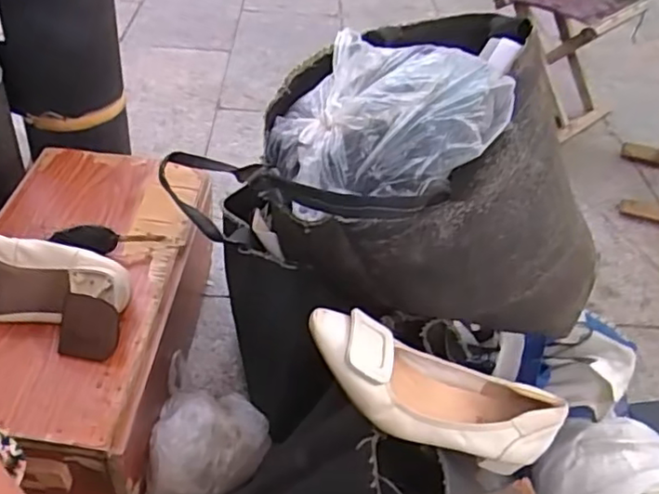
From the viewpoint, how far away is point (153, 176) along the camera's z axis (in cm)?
83.4

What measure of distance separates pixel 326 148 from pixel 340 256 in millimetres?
99

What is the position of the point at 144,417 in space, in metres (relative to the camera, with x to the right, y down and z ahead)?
(-0.207, 0.191, 0.683)

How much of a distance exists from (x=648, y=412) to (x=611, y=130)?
63.3cm

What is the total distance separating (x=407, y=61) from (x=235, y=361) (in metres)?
0.487

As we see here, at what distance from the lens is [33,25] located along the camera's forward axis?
2.946 feet

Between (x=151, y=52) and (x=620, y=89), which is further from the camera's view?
(x=151, y=52)

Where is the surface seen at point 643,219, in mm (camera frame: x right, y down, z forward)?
(508, -44, 1082)

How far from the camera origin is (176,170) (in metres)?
0.847

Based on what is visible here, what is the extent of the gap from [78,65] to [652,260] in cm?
92.6

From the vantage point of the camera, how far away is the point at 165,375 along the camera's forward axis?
2.385 ft

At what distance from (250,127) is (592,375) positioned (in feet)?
2.914

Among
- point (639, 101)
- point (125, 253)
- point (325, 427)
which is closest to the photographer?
point (325, 427)

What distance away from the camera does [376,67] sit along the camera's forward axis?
0.579 metres

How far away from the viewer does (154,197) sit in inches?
31.62

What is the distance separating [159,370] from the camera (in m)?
0.725

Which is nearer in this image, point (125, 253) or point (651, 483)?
point (651, 483)

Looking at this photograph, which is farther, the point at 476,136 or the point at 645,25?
the point at 645,25

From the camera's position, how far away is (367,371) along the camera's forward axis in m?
0.499

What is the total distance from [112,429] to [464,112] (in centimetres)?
40.9

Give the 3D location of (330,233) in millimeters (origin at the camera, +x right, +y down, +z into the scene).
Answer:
(0, -11, 530)

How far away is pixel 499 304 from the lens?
592mm

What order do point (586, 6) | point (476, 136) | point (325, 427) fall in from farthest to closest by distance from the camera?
point (586, 6) → point (325, 427) → point (476, 136)
